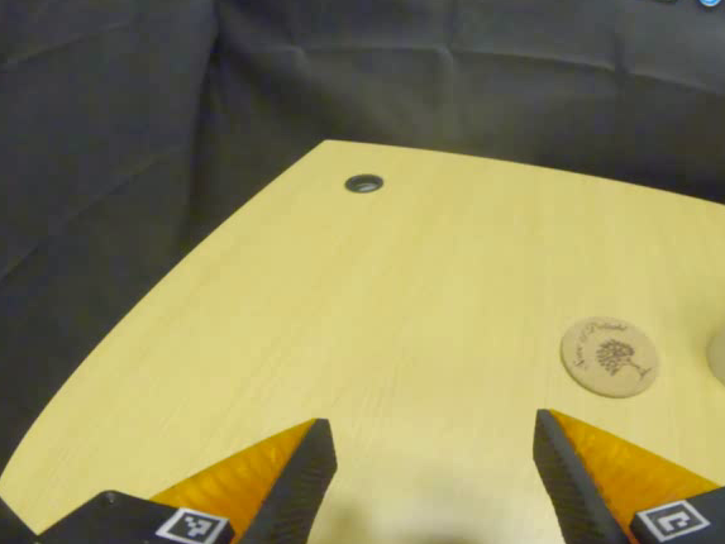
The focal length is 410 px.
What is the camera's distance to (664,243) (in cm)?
42.5

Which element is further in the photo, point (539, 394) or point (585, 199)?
point (585, 199)

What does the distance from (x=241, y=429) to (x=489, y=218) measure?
15.71 inches

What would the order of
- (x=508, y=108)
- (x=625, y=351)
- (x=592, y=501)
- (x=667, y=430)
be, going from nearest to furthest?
(x=592, y=501) → (x=667, y=430) → (x=625, y=351) → (x=508, y=108)

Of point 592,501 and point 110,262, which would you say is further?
point 110,262

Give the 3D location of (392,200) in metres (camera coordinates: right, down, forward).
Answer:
(0.040, -0.110, 0.537)

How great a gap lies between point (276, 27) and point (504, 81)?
0.520 m

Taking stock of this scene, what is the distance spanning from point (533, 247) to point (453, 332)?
0.175 metres

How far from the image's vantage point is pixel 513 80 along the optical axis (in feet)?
2.056

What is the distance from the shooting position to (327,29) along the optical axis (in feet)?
2.280

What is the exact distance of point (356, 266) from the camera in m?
0.430

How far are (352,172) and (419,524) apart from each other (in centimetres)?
54.2

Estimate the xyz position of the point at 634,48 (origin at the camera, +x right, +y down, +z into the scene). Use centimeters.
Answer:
(45.4, -44.4, 47.2)

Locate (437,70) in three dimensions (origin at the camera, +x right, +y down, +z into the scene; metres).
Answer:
(0.130, -0.442, 0.674)

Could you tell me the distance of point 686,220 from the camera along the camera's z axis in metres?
0.465

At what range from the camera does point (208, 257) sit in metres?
0.456

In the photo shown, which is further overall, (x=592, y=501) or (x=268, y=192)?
(x=268, y=192)

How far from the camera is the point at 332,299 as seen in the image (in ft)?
1.294

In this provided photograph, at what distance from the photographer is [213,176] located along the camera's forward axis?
3.265 ft

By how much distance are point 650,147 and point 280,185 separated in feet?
2.158

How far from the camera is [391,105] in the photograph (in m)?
0.752

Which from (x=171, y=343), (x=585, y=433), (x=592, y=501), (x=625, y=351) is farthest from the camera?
(x=171, y=343)

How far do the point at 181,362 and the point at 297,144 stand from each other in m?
0.693
